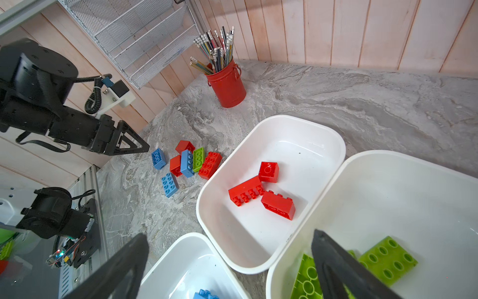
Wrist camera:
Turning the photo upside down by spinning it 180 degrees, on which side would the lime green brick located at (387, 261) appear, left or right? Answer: left
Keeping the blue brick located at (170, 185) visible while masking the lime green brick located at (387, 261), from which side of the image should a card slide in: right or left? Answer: right
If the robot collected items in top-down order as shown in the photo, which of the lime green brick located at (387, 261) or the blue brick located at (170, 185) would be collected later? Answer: the lime green brick
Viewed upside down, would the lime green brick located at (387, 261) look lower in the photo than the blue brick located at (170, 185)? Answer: no
